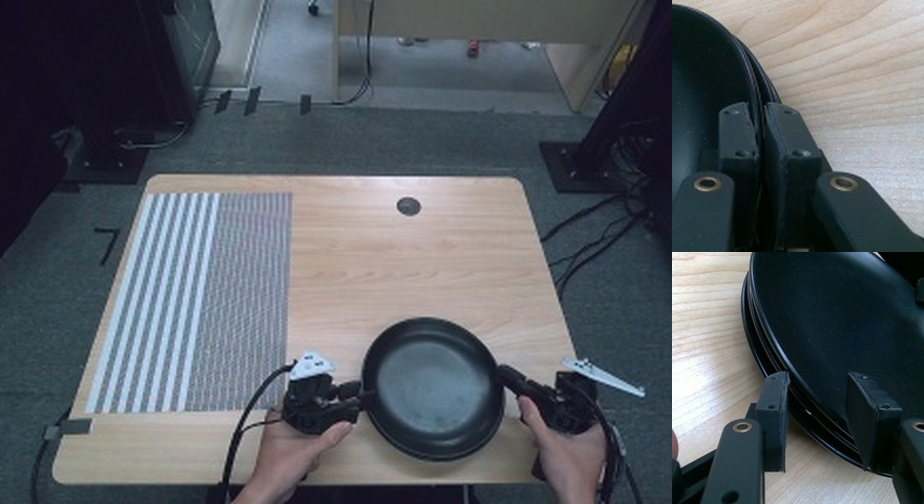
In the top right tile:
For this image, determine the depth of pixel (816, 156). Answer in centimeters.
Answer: 7.7 cm
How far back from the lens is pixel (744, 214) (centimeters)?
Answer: 7.8 cm
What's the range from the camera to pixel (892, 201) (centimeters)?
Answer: 13.5 cm
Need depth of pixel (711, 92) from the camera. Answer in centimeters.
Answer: 15.5 cm
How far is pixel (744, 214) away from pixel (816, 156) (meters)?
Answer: 0.022 m
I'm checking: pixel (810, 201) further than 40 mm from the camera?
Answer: yes
